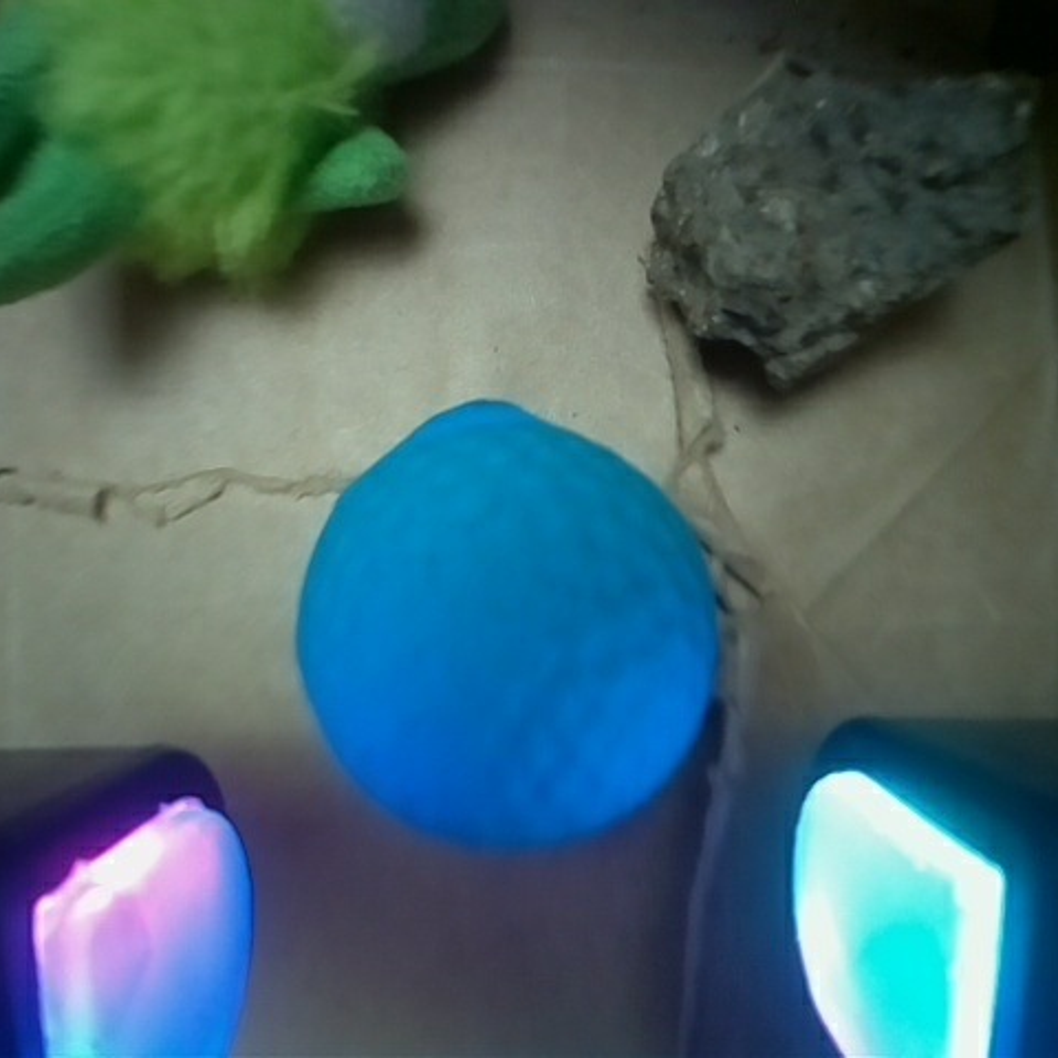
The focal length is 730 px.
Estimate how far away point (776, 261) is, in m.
0.071
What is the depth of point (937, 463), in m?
0.092
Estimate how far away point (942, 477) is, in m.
0.092
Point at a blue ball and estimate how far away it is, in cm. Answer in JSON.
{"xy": [510, 627], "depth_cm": 5.7}
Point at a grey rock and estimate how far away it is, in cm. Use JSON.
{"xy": [838, 210], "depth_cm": 7.1}
